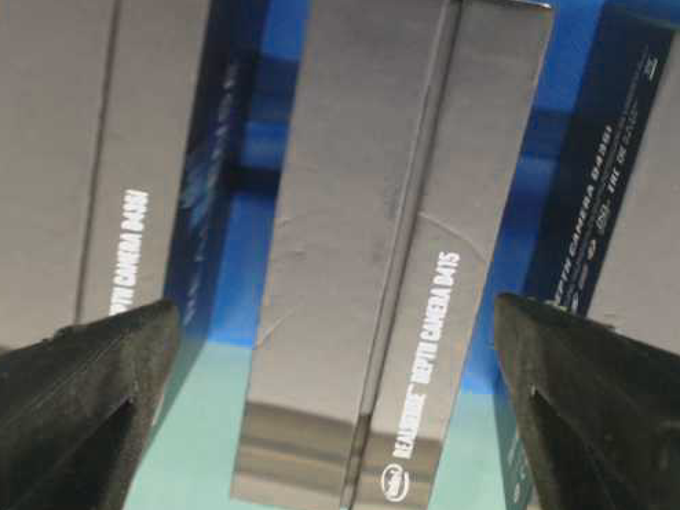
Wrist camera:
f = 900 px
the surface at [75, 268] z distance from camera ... 0.229 meters
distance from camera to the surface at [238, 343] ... 0.333 meters
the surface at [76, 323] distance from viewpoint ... 0.235 meters
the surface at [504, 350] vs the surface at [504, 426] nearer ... the surface at [504, 350]
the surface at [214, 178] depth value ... 0.269 meters
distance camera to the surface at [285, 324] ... 0.230 meters
